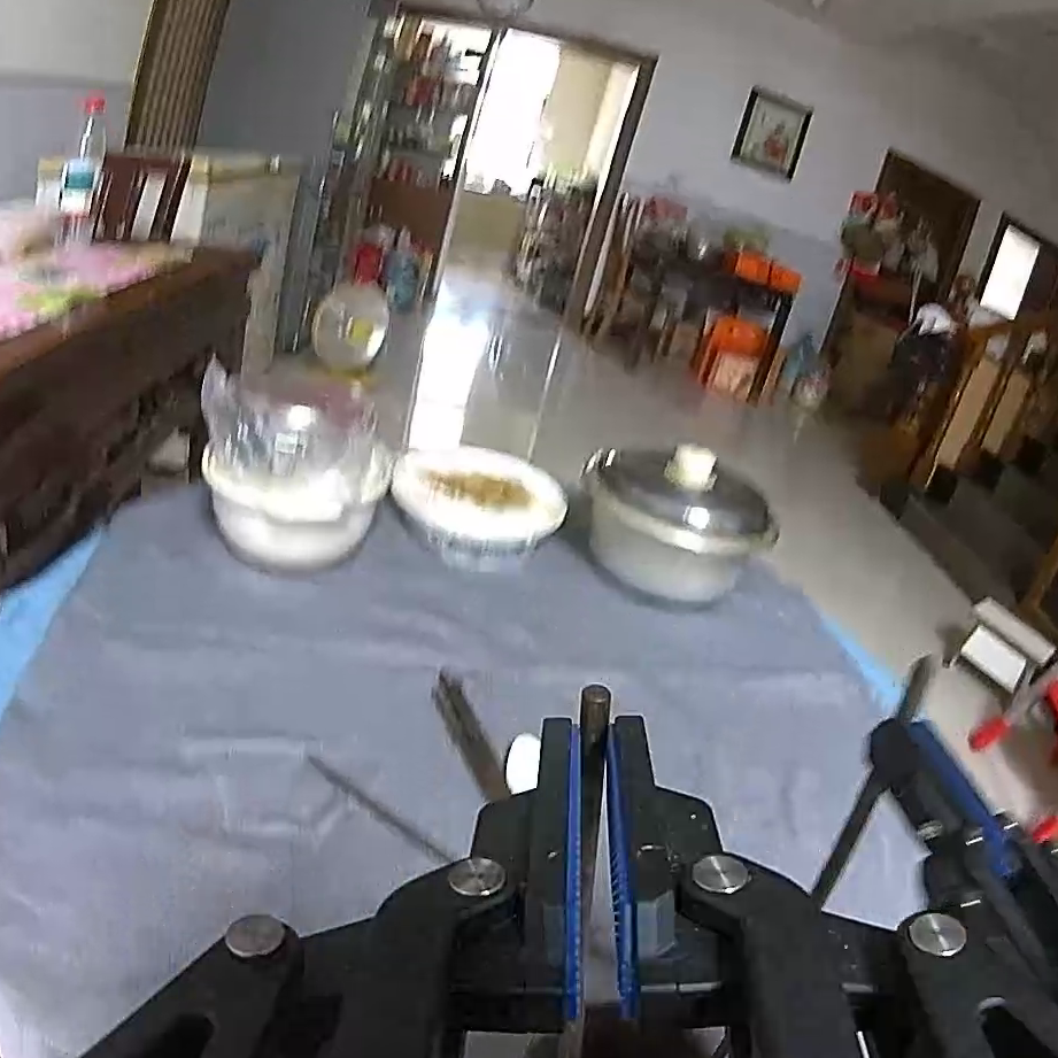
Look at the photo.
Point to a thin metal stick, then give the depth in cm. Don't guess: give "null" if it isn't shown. (x=377, y=809), 41.6 cm
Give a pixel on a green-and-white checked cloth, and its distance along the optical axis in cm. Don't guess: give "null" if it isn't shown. null
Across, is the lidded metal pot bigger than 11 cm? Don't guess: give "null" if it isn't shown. yep
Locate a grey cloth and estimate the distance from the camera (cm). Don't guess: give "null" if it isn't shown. (x=239, y=688), 46.3 cm
